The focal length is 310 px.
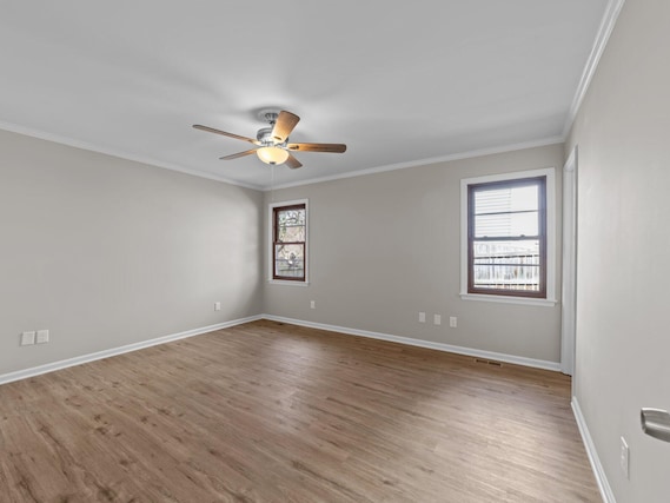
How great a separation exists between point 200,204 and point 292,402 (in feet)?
11.7

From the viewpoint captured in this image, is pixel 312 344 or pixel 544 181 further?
pixel 312 344

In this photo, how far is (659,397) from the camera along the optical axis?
1090mm

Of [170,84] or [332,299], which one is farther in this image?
[332,299]

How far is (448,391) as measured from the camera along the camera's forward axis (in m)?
2.91

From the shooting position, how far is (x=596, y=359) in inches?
74.0

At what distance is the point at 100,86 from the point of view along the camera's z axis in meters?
2.42

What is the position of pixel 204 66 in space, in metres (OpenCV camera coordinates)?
(-0.92, -1.30, 2.16)

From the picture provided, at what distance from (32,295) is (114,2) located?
3.22 meters

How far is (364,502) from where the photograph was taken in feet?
5.37

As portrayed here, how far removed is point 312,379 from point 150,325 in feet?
8.67

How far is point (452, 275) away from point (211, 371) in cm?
317

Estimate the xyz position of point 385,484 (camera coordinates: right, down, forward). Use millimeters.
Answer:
(292, 1345, 1762)

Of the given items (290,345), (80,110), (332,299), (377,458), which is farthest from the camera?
(332,299)

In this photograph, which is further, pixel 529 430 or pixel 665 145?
pixel 529 430

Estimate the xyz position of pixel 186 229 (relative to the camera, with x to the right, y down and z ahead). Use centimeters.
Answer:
(-230, -34, 475)

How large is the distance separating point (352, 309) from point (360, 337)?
0.46 meters

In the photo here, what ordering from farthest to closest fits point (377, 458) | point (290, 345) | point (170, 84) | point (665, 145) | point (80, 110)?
point (290, 345), point (80, 110), point (170, 84), point (377, 458), point (665, 145)

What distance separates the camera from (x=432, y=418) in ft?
8.03

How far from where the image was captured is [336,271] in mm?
5117

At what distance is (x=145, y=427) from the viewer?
91.2 inches

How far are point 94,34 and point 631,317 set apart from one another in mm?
3235

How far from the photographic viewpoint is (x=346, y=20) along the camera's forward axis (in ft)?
5.69
